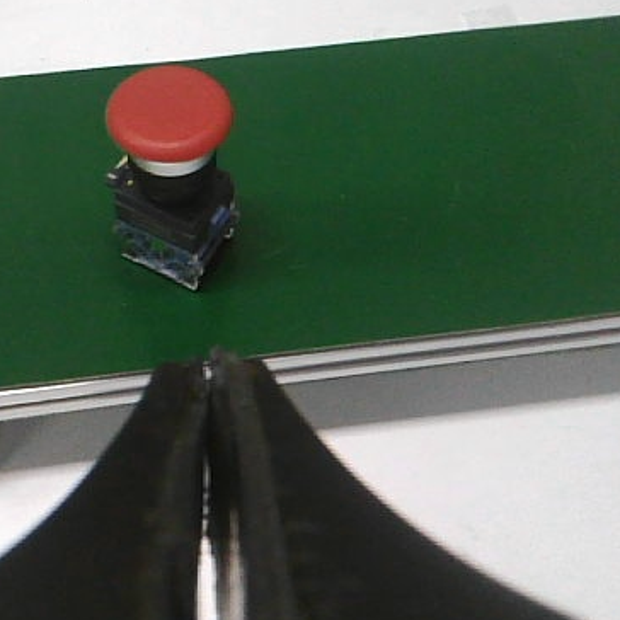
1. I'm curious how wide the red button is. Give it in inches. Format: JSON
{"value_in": 1.4}
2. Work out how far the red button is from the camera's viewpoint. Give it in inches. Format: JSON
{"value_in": 9.4}
